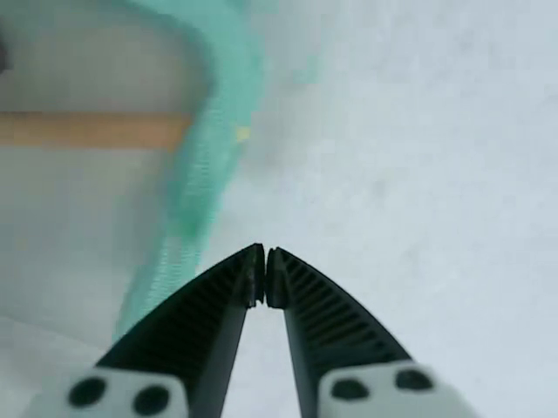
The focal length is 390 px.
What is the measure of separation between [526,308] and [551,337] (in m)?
0.023

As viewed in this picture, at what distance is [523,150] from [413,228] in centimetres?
4.4

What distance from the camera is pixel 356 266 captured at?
0.160 metres

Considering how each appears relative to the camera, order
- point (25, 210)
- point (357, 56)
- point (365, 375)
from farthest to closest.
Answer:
point (25, 210), point (357, 56), point (365, 375)

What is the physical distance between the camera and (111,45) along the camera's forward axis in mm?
123

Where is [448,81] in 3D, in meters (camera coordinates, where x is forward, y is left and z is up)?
(0.123, -0.053, 0.038)

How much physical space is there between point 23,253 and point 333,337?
15.0cm

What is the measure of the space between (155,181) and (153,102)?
0.030 meters

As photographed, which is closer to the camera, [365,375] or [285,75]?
[365,375]

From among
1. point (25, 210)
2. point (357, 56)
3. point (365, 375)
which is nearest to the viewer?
point (365, 375)

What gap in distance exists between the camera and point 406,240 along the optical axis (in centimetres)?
15.2

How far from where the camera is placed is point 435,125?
130mm

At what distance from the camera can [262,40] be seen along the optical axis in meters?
0.118

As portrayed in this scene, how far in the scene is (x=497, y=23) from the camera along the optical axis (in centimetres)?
11.3

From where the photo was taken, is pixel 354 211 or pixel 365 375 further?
pixel 354 211

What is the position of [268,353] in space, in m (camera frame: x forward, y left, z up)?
(0.196, 0.003, -0.074)

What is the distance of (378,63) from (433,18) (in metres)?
0.019

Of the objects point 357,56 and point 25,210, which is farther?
point 25,210

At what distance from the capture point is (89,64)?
0.127 metres

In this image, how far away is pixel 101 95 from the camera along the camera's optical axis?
0.434 feet

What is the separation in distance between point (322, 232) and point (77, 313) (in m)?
0.131

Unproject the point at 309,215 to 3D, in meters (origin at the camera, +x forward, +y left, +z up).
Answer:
(0.149, -0.013, -0.004)

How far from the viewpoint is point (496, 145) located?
13.1cm
